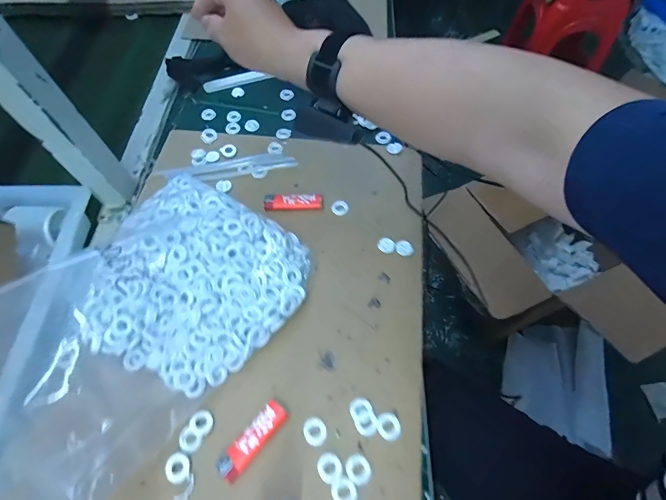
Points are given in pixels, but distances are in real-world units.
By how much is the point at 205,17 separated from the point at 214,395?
16.79 inches

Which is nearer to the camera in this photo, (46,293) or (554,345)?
(46,293)

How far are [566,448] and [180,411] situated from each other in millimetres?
517

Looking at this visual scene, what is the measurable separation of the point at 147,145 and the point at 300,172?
10.37 inches

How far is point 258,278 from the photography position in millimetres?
403

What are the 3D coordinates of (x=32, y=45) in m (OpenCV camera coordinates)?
(-0.644, -0.437, 0.756)

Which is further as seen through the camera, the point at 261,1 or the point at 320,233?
the point at 320,233

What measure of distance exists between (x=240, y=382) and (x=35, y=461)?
19.9 centimetres

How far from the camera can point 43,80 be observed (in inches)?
14.53

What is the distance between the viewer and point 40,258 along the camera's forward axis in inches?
17.58

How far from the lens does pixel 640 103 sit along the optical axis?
0.219 metres

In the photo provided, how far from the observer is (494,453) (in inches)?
20.18

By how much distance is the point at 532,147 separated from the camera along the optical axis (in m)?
0.261

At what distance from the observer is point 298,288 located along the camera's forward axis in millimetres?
416

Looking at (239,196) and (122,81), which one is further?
(122,81)

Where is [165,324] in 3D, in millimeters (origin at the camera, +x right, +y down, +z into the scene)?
(-191, 85, 403)

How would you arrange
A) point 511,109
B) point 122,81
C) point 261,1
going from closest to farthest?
point 511,109 < point 261,1 < point 122,81

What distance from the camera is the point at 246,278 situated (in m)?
0.408

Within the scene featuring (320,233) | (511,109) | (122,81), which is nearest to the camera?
(511,109)

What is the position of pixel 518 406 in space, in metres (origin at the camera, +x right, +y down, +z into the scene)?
(0.537, 0.452, 1.023)

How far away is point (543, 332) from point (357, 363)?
3.072ft

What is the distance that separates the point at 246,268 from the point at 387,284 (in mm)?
174

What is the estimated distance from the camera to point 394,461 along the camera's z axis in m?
0.350
